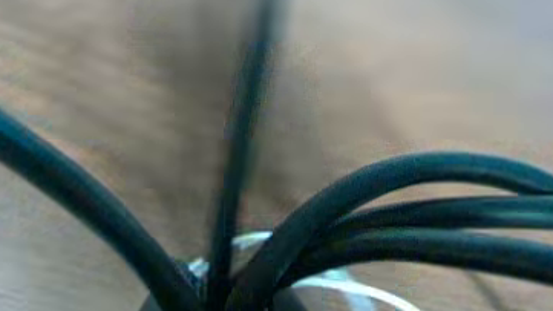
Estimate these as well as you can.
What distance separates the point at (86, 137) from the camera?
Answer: 239 mm, roughly.
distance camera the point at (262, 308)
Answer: About 79 mm.
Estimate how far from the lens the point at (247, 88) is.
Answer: Its depth is about 279 mm.
